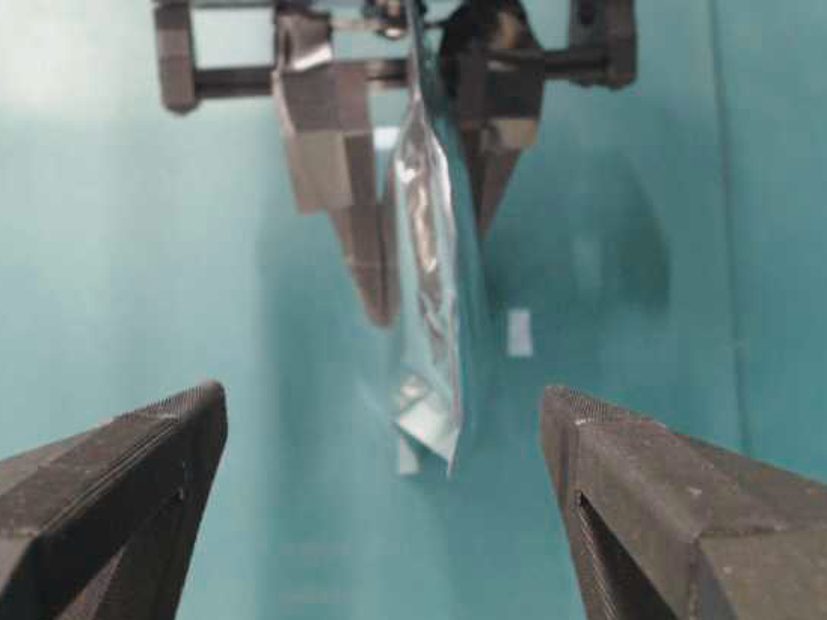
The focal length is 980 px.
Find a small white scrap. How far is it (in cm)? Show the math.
Position in the image: (518, 317)
Endpoints: (520, 308), (520, 356)
Apparent size = 356 - 308 = 48 px
True size ~ 2.0 cm
Distance = focal length * true size / apparent size = 980 * 2.0 / 48 = 40.8 cm
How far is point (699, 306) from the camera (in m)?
0.398
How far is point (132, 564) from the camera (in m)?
0.128
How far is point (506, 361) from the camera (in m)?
0.389
